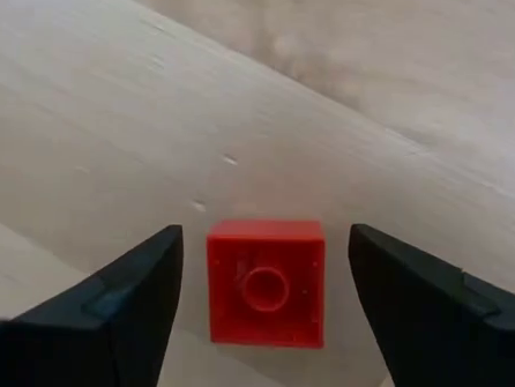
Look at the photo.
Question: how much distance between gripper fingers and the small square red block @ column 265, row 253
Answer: 0.9cm in a straight line.

